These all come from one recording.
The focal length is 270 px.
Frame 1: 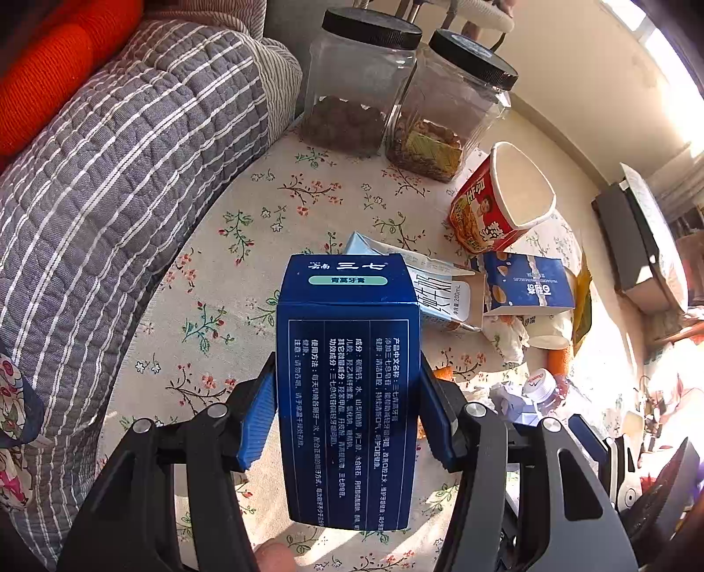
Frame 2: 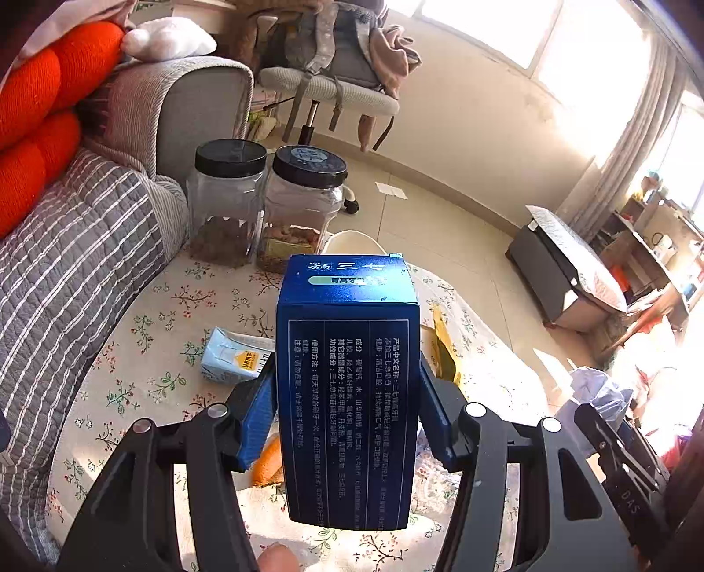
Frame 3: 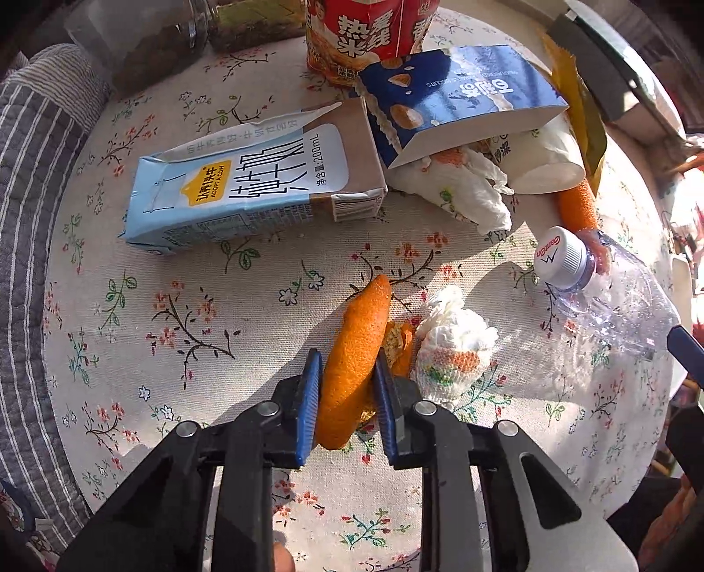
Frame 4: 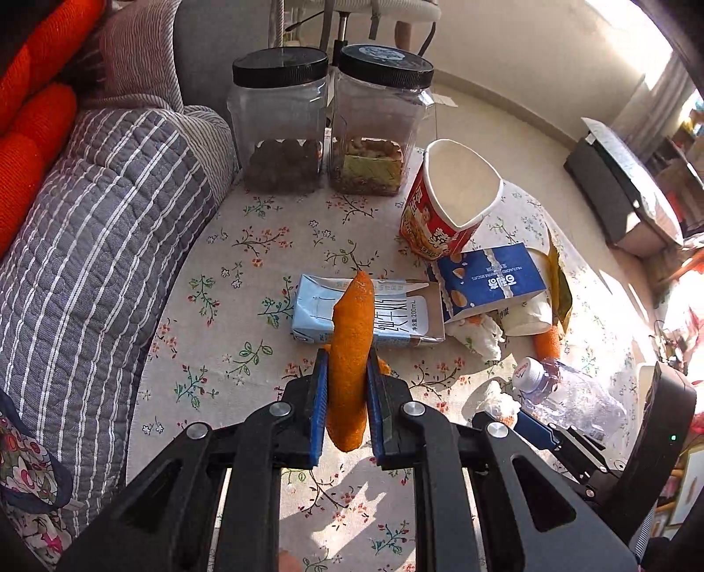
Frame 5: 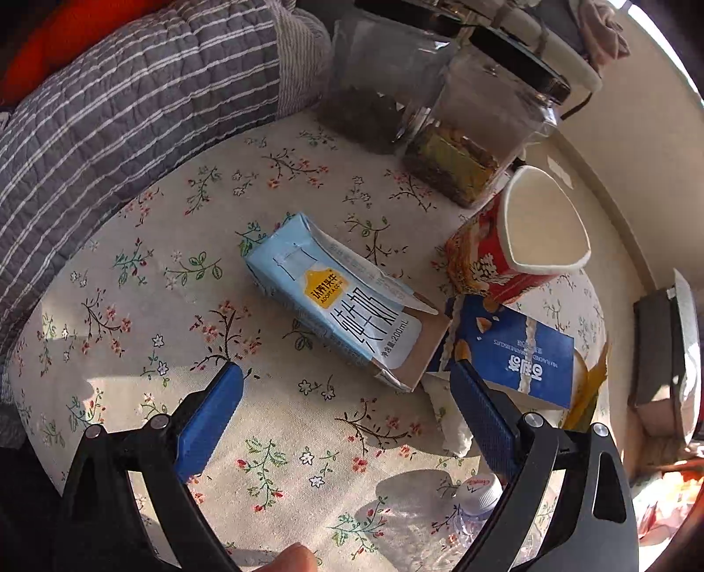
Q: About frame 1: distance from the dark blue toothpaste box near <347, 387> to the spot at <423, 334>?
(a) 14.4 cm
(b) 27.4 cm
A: a
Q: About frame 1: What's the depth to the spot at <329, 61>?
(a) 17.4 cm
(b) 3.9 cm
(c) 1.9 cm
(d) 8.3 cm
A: a
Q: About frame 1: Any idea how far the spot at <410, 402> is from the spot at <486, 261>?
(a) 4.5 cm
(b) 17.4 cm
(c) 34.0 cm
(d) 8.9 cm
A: b
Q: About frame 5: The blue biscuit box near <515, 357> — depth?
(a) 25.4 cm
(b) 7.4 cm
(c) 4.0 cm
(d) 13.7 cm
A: d
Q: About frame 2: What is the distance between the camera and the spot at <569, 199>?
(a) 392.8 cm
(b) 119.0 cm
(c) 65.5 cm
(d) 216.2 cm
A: b
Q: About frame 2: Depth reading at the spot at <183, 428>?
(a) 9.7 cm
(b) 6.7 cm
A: b
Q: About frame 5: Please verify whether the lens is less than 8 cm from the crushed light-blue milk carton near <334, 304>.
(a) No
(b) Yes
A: a
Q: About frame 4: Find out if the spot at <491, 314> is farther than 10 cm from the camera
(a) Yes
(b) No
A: a
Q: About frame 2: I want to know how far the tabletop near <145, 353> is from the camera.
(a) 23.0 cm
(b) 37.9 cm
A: a
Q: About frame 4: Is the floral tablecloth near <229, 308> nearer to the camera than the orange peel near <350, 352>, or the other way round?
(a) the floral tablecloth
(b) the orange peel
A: b
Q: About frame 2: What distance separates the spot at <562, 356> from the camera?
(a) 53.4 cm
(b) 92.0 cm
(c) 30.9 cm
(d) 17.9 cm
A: b
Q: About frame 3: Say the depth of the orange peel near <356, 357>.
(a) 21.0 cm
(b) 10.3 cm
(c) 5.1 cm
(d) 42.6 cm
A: b
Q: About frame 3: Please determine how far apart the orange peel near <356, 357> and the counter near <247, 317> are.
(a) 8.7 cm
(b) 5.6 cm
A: b
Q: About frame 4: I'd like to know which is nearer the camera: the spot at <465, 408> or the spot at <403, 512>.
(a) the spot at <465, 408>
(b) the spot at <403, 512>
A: b
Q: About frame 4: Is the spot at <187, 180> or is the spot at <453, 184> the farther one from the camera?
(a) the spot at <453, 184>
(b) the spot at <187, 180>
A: a
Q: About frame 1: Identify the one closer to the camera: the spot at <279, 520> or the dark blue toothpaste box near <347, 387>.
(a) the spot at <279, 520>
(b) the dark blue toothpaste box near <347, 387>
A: b
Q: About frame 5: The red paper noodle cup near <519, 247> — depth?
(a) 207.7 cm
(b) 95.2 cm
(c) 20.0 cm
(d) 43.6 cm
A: c
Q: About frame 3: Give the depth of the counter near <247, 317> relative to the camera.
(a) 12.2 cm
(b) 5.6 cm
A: a
